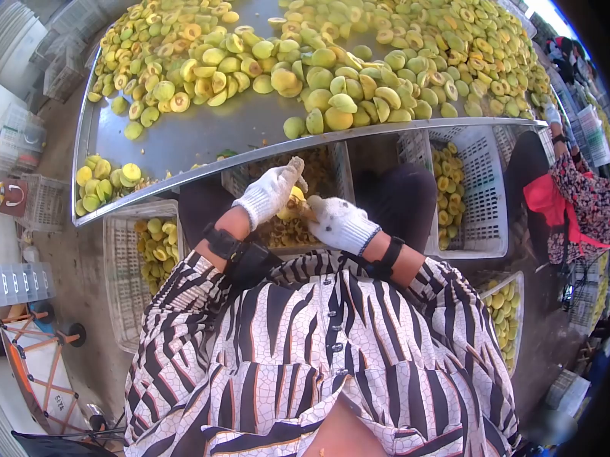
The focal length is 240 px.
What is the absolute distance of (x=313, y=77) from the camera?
453 millimetres

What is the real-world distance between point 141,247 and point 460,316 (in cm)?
105.6

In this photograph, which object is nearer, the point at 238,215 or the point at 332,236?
the point at 238,215

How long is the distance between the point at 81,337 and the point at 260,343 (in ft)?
4.526

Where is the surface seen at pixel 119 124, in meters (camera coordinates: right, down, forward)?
(-0.576, -0.341, 0.516)

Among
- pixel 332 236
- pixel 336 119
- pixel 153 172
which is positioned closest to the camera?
pixel 332 236

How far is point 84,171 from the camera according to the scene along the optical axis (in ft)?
1.405

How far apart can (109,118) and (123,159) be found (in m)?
0.223

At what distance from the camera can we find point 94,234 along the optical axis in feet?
2.769

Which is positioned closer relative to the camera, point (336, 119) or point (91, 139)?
point (336, 119)

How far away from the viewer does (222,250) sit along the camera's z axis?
32.7 cm

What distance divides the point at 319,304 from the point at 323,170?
24.89 inches

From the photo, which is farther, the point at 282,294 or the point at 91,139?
the point at 91,139

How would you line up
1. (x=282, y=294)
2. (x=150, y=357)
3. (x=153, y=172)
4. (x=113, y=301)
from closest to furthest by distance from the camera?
(x=150, y=357) → (x=282, y=294) → (x=153, y=172) → (x=113, y=301)

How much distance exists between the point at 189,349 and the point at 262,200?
0.228m

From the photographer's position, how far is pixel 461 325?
25.4 centimetres

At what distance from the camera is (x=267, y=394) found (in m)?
0.165

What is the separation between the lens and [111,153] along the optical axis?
20.01 inches

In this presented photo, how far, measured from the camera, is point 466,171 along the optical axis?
851 millimetres

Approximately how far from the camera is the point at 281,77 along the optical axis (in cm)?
44.9

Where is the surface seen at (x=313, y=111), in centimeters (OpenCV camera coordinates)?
(2.4, -24.7, 45.4)

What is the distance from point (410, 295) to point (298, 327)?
209 mm

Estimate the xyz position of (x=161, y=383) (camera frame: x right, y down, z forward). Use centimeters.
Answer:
(-13.5, 15.5, 16.0)
